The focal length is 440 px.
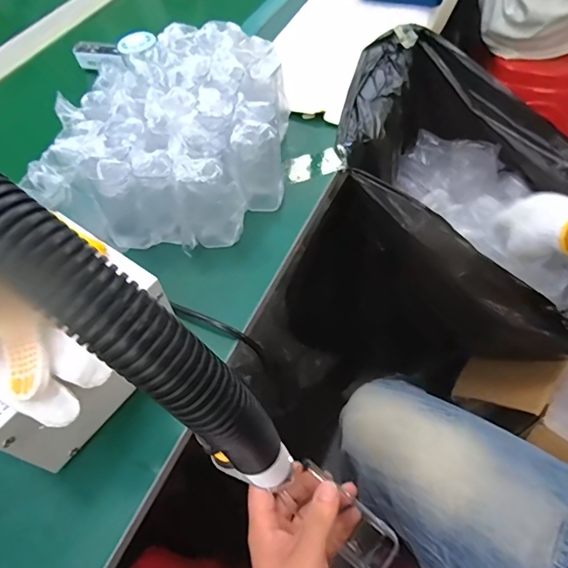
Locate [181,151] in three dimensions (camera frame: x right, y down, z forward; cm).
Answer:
(-10.3, -13.2, 44.1)

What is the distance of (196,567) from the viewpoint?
63.8cm

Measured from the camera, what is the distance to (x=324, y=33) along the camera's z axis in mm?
861

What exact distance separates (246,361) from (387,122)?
673mm

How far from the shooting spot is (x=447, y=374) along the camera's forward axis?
3.269 feet

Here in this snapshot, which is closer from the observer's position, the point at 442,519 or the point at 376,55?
the point at 442,519

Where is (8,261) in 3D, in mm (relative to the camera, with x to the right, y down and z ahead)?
(-85, -7, 136)

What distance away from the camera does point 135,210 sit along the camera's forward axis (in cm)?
46.6

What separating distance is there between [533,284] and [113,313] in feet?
2.041

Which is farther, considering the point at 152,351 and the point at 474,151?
the point at 474,151

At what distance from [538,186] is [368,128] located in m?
0.327

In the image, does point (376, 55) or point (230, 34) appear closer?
point (230, 34)

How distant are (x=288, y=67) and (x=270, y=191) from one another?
20.29 inches

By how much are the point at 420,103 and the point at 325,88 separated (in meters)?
0.196

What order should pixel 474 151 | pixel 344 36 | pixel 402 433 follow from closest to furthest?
pixel 402 433 < pixel 474 151 < pixel 344 36

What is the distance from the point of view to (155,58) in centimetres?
54.6

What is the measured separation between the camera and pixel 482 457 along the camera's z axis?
486 millimetres

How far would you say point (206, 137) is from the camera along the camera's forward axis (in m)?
0.453

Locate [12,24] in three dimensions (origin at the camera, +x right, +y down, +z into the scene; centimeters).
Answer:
(-88.7, -84.9, 143.5)

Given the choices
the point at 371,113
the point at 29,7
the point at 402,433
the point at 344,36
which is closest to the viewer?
the point at 402,433

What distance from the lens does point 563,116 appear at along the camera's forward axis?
116.3 cm

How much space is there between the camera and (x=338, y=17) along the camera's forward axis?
2.745ft

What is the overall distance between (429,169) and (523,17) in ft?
1.980
